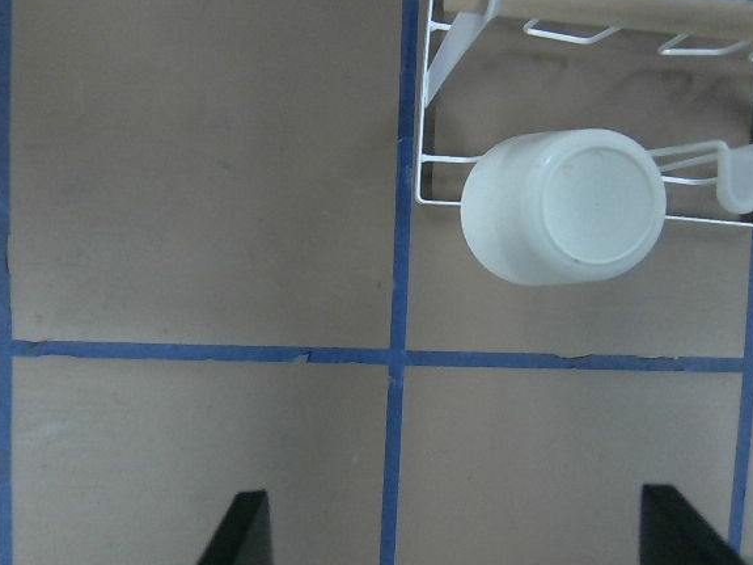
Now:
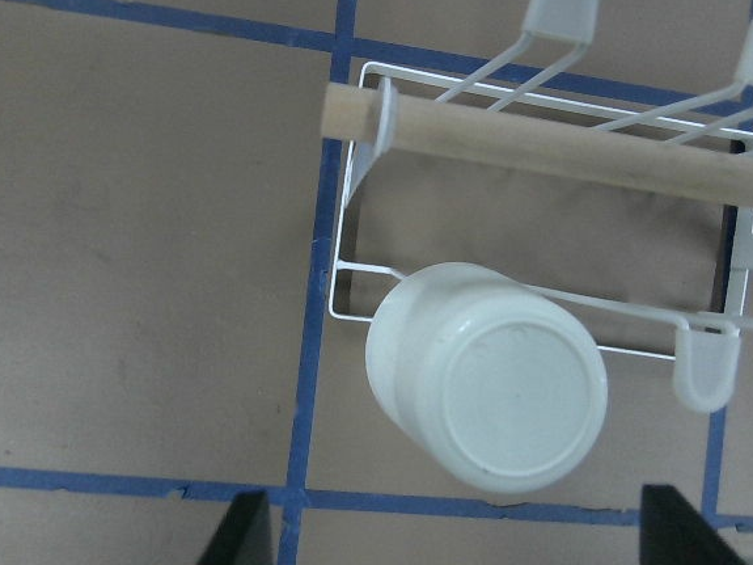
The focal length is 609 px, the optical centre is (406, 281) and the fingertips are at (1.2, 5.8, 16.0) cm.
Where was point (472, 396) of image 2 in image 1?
[564, 205]
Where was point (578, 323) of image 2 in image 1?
[640, 146]
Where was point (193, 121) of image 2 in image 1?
[290, 43]
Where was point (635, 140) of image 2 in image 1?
out of view
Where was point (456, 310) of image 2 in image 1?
[545, 145]
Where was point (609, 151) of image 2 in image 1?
[661, 3]
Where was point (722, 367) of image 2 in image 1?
out of view
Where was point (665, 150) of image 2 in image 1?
[704, 0]
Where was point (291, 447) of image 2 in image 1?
[392, 316]
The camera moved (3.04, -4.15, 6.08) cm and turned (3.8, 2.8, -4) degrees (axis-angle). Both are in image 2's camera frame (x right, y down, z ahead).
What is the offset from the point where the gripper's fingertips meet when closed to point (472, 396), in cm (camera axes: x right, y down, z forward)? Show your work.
In image 1: (564, 205)
Lens distortion: small
With the camera's turn undone = (564, 205) rotated by (-3.8, -2.8, 4) degrees = (535, 256)
Disparity in y = 256 - 396 = -140 px
Pixels from centre = 256 - 281 = -25 px
Depth = (focal length * move down - pixels from centre * move ahead) / disparity = (609 * (-4.15) - (-25) * 6.08) / (-140) = (-2527.35 - (-152)) / (-140) = -2375.35 / (-140) = 17.0 cm
Right of the camera = (x - centre x) * depth / focal length = (472 - 406) * 17.0 / 609 = 1.8 cm
Down from the camera = (y - centre y) * depth / focal length = (396 - 281) * 17.0 / 609 = 3.2 cm
Offset = (right, down, depth) - fingertips = (1.8, 3.2, 17.0) - (1.2, 5.8, 16.0) = (0.6, -2.6, 1.0) cm
Would the fingertips close on that exact spot? no
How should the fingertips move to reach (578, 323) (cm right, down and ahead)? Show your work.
In image 1: (640, 146)
Lens distortion: small
With the camera's turn undone = (640, 146) rotated by (-3.8, -2.8, 4) degrees = (611, 205)
Disparity in y = 205 - 323 = -118 px
Pixels from centre = 205 - 281 = -76 px
Depth = (focal length * move down - pixels from centre * move ahead) / disparity = (609 * (-4.15) - (-76) * 6.08) / (-118) = (-2527.35 - (-462.08)) / (-118) = -2065.27 / (-118) = 17.5 cm
Right of the camera = (x - centre x) * depth / focal length = (578 - 406) * 17.5 / 609 = 4.9 cm
Down from the camera = (y - centre y) * depth / focal length = (323 - 281) * 17.5 / 609 = 1.2 cm
Offset = (right, down, depth) - fingertips = (4.9, 1.2, 17.5) - (1.2, 5.8, 16.0) = (3.7, -4.6, 1.5) cm
Would the fingertips close on that exact spot? no
